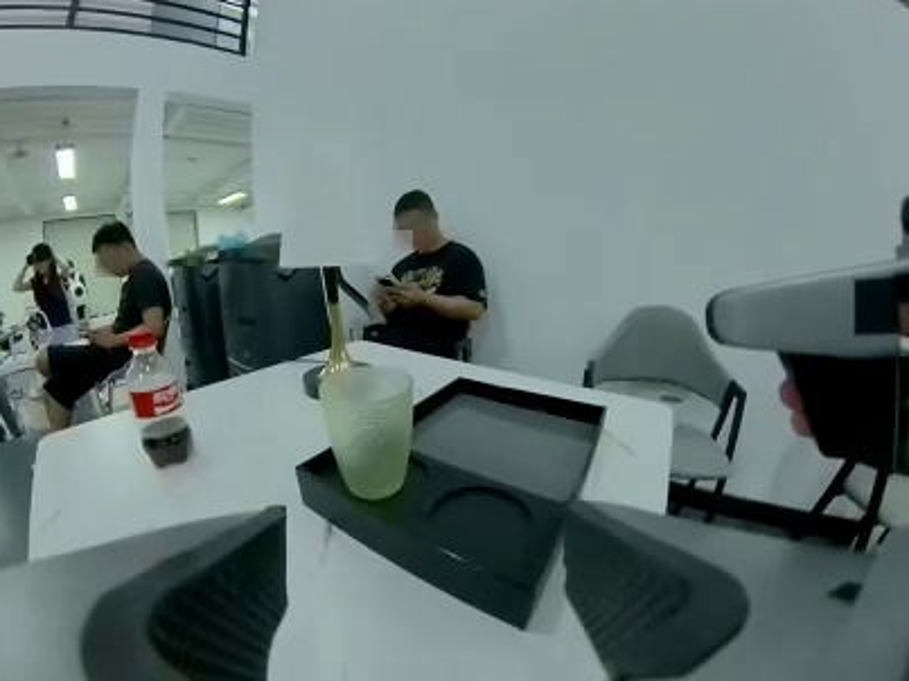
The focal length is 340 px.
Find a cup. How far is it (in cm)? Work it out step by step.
Location: (368, 416)
Opposite edges: (328, 432), (409, 432)
Size in pixels = 409 − 328 = 81 px
Actual size ≈ 6.6 cm
Distance = focal length × actual size / size in pixels = 340 × 6.6 / 81 = 27.7 cm
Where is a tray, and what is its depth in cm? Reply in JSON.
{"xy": [499, 465], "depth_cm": 34.8}
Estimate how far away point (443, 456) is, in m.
0.370
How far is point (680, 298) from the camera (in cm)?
106.1
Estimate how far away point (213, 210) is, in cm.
612.3
